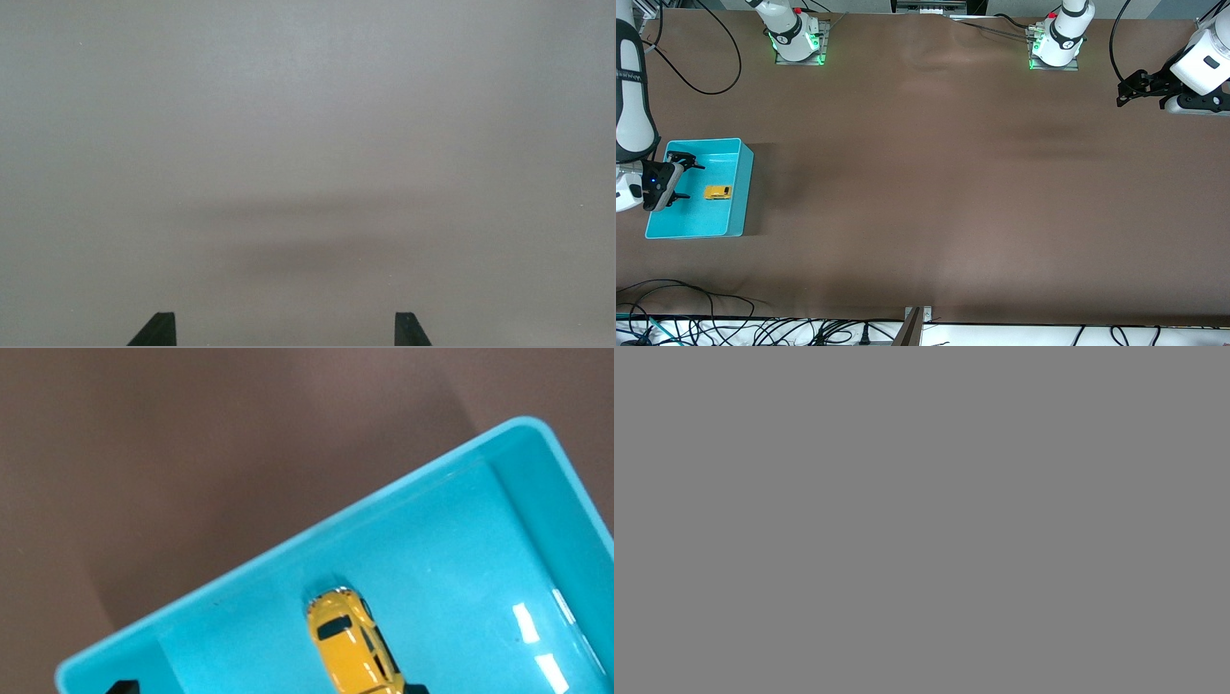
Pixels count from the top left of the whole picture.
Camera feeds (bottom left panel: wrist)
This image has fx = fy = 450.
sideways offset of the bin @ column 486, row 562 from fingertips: Right 5.5in.
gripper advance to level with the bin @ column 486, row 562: 5.9in.
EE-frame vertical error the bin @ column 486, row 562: Up 0.8in.
